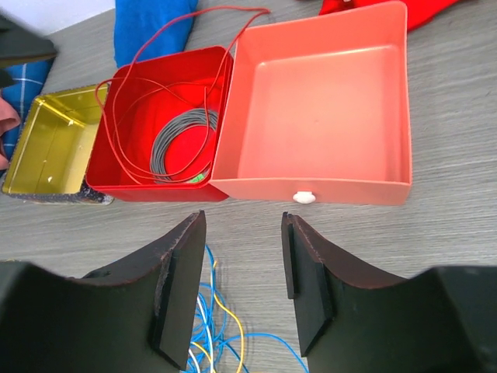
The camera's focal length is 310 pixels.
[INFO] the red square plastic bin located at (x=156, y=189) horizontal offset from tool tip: Left 4 in
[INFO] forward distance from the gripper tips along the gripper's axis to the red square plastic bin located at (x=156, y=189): 5 in
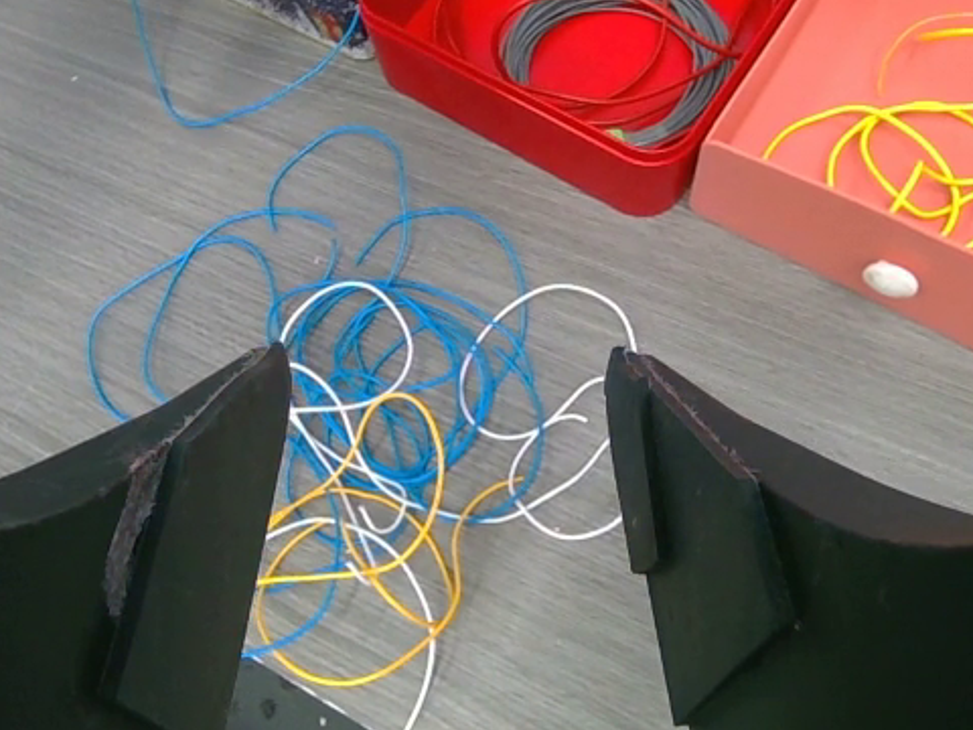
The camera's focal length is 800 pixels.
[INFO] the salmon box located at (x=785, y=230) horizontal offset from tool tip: Right 6 in
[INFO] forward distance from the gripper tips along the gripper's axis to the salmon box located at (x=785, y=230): 6 in
